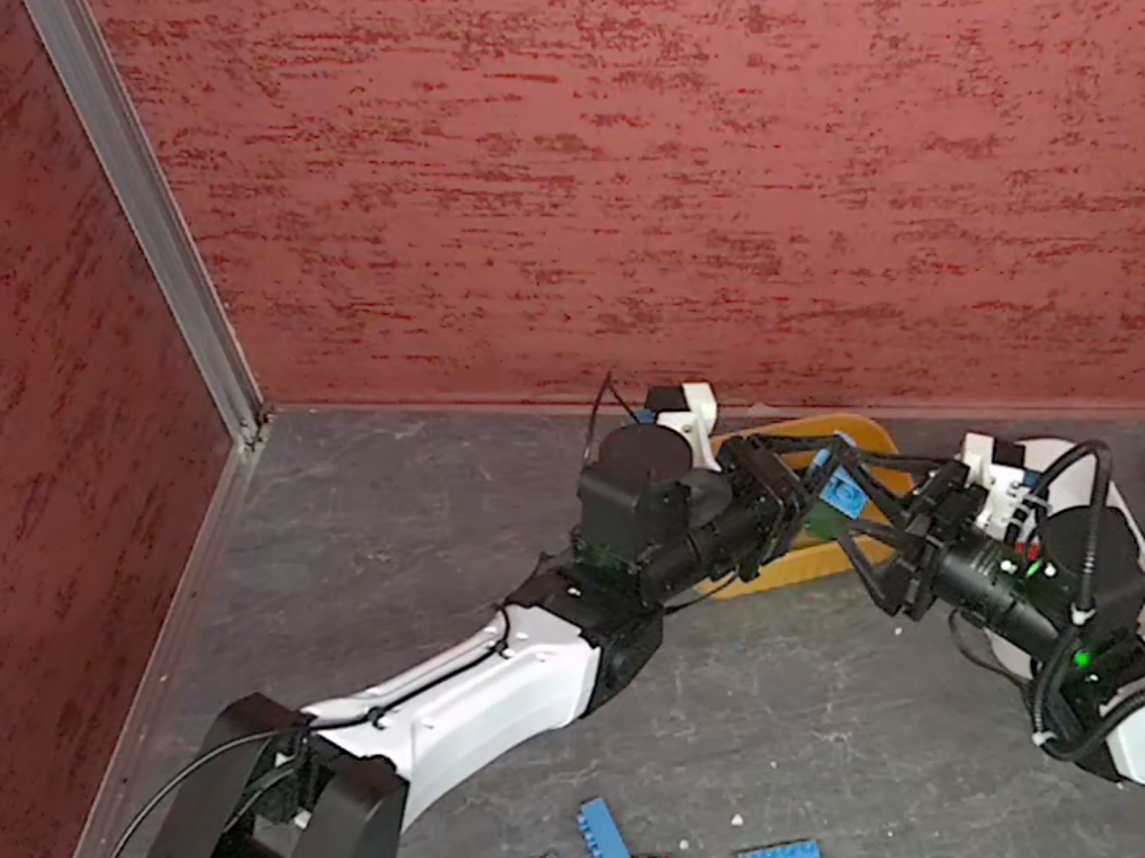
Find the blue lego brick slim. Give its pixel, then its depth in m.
(605, 835), 0.909 m
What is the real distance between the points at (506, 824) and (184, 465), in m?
0.540
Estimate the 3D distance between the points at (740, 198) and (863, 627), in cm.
41.6
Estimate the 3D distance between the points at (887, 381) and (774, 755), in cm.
45.9
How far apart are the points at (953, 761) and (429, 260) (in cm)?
69.0
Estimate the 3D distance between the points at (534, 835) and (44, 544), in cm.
46.2
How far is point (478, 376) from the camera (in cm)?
123.7
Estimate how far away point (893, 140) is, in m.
1.002
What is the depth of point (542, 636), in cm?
64.3
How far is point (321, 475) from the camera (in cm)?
119.3
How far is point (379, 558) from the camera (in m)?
1.118
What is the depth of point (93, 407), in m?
0.996
